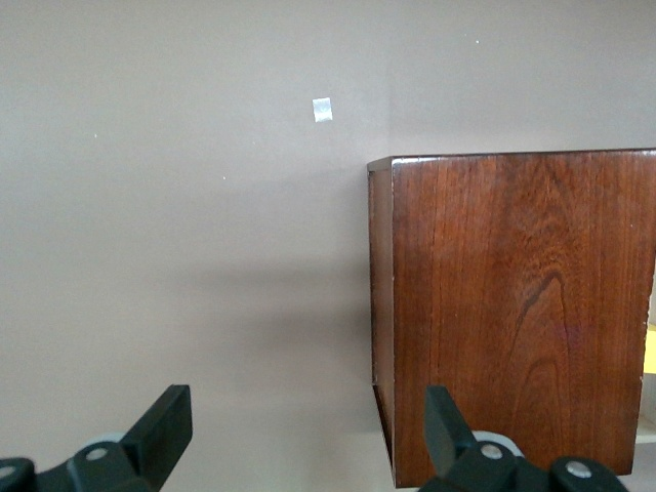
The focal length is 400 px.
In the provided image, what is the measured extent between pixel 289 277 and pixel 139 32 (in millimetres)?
386

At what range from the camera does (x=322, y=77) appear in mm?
538

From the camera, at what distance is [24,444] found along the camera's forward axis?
2.044 feet

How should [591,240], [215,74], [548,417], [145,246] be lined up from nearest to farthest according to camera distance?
[591,240]
[548,417]
[215,74]
[145,246]

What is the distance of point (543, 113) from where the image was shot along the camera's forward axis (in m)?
0.55

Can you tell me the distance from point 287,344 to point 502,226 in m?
0.37

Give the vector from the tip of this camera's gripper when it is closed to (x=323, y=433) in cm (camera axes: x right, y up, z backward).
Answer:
(-0.2, -23.0, -46.9)

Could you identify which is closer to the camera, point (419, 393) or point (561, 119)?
point (419, 393)

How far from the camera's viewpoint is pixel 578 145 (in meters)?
0.56

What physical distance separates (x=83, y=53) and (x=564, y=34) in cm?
64.8

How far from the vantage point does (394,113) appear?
54.9 centimetres

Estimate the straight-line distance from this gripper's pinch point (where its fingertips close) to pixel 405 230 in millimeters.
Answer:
231

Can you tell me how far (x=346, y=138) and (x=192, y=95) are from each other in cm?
21.9

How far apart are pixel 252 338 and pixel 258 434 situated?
16.1cm

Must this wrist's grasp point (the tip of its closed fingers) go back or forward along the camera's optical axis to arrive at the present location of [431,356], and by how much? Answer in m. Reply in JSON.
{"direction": "forward", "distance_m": 0.225}

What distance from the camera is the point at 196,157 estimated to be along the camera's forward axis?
1.813 ft

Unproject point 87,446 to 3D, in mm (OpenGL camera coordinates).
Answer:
(-71, -57, -115)

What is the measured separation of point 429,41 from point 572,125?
0.770 ft

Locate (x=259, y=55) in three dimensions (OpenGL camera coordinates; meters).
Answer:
(-0.096, 0.261, -0.531)

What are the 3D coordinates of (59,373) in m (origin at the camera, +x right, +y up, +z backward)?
(-0.417, -0.189, -0.604)

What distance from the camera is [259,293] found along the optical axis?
23.23 inches

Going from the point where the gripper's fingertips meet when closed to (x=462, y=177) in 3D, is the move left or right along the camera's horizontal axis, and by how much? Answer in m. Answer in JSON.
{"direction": "right", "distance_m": 0.129}

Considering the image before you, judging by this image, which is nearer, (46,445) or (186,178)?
(186,178)

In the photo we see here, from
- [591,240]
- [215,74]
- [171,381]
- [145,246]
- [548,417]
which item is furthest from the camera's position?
[171,381]

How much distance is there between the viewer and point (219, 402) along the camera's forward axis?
61.9cm

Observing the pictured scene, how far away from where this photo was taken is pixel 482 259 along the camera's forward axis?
0.37 m

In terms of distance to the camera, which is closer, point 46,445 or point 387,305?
point 387,305
